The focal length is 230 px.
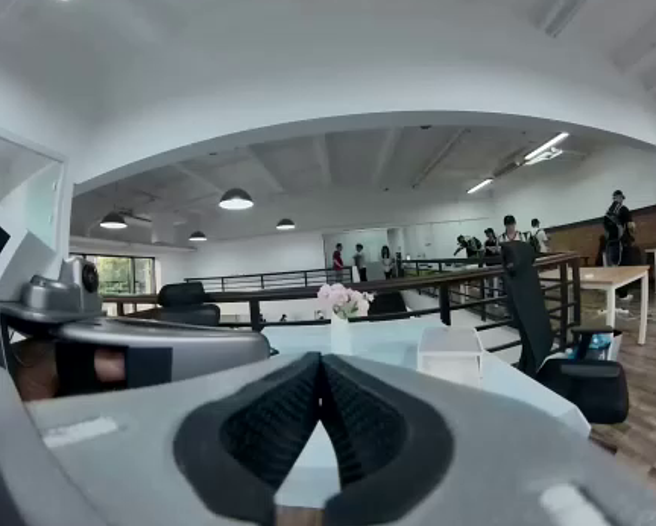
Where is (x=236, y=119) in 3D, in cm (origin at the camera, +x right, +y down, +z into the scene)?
(-69.8, -108.6, 147.4)

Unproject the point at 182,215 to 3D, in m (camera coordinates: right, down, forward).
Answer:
(-3.707, -1.175, 5.166)

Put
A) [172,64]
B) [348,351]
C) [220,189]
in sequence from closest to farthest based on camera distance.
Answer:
[348,351] → [172,64] → [220,189]

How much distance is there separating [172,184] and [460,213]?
6758mm

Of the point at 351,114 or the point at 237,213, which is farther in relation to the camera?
the point at 237,213

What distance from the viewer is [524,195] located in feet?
13.567

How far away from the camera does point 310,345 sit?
41.40 inches

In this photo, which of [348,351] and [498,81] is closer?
[348,351]

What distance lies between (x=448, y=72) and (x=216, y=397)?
2318 millimetres

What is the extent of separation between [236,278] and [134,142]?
4.213 meters

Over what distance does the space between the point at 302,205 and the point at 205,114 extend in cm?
396.4

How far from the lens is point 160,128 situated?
1.503m

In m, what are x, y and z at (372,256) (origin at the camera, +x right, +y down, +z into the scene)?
(1.071, -0.157, 5.444)

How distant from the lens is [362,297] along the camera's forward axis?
0.806 meters

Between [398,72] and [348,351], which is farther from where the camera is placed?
[398,72]

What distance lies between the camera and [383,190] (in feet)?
17.758

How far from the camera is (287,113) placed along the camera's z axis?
145.4 centimetres

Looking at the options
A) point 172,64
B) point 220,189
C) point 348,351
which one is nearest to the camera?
point 348,351

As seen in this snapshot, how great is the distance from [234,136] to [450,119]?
1704 mm

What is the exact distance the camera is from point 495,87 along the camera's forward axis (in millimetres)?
1378

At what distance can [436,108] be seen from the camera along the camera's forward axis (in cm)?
140.8

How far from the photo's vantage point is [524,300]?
0.888 m

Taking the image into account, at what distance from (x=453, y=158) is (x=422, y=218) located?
61.67 inches
